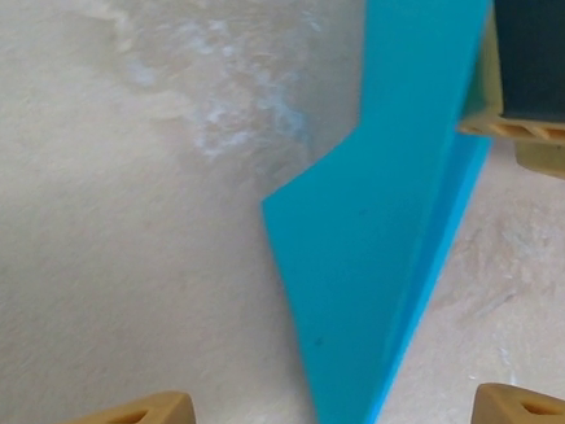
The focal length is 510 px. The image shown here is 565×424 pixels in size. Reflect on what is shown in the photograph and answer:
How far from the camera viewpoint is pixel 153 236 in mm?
162

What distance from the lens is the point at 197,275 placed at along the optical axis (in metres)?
0.16

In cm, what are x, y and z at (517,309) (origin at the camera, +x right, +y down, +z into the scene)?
(9.4, 3.9, 19.4)

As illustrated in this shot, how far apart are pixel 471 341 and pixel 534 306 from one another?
0.116ft

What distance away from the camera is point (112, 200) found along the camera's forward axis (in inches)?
6.33

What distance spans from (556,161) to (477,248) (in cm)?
4.4

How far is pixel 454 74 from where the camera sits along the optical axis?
0.12m

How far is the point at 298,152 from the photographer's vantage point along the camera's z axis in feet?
0.60

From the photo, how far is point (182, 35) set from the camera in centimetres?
18.1

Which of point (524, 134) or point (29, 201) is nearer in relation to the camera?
point (524, 134)

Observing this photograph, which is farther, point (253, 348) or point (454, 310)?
point (454, 310)

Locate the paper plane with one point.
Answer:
[382,254]

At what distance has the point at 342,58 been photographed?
199 mm

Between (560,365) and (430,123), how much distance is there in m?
0.13

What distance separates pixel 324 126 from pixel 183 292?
3.11 inches

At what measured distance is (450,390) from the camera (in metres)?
0.18

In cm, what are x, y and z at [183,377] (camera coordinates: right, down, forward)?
(-3.0, 5.0, 15.4)

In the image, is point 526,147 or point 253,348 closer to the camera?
point 253,348
